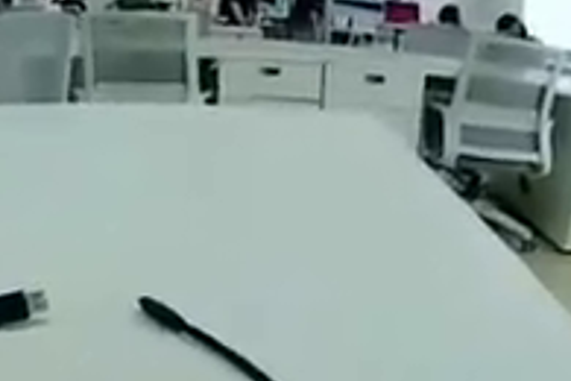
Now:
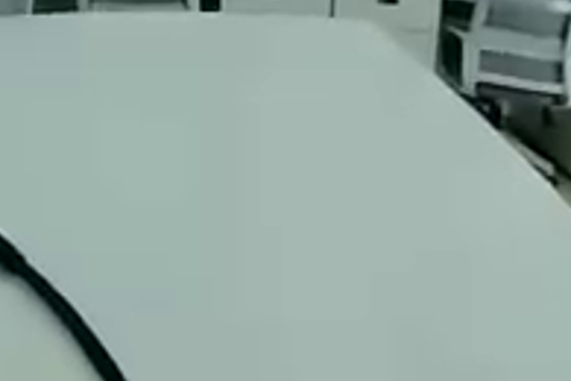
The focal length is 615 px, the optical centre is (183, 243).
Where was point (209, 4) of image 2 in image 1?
[207, 86]
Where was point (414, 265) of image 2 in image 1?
[424, 320]
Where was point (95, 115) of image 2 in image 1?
[172, 210]
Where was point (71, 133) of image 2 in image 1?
[160, 224]
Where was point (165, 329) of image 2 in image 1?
[280, 362]
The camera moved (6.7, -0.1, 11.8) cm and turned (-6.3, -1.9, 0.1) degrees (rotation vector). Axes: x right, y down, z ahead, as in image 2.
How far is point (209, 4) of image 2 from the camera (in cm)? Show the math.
Match in image 1: (207, 86)
Lens distortion: too large to triangulate
Depth by eye ≈ 215.2 cm
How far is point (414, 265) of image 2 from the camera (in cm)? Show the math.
Match in image 1: (424, 320)
Lens distortion: too large to triangulate
Depth by eye ≈ 23.5 cm
